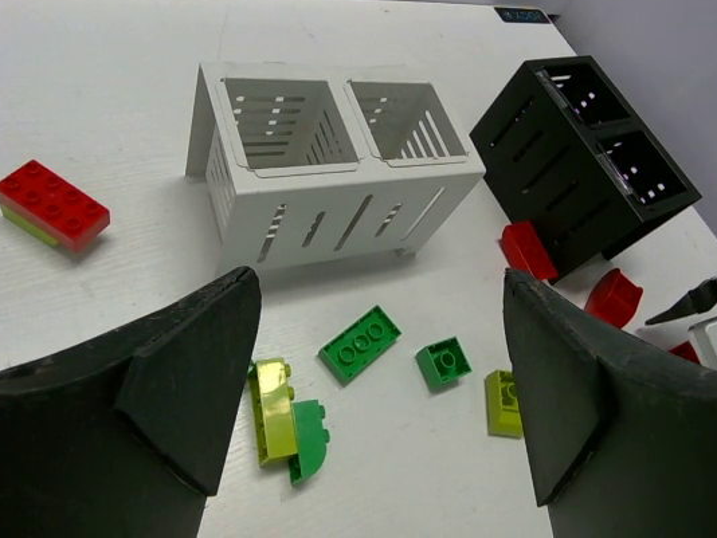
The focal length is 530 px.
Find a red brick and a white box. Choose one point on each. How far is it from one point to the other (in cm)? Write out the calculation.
Red brick: at (53, 205), depth ≈ 34.9 cm
White box: at (330, 169), depth ≈ 33.8 cm
Difference across the image ≈ 18.9 cm
Depth difference = 34.9 − 33.8 = 1.1 cm
Distance = √(difference across the image² + depth difference²) = √(18.9² + 1.1²) = 18.9 cm
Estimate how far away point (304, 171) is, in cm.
32.9
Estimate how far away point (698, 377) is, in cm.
7.3
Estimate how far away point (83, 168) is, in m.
0.41
